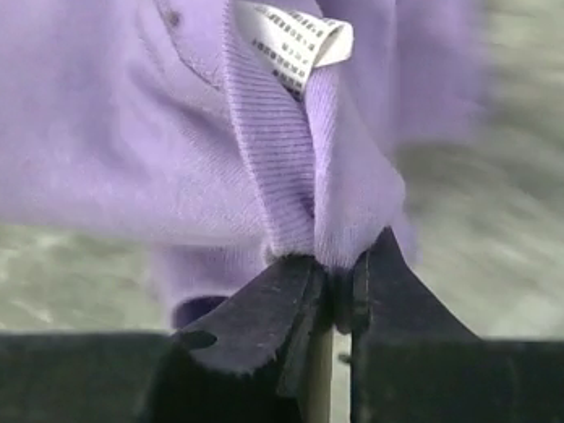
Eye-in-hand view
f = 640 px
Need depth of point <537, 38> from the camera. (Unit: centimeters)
19.1 centimeters.
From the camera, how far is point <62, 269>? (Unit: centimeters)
30.2 centimeters.
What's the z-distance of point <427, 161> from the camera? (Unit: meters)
0.220 meters.
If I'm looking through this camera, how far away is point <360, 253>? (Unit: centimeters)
11.3 centimeters.
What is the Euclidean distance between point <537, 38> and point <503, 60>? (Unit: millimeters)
13 millimeters.
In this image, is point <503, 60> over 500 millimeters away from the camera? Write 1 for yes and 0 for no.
0
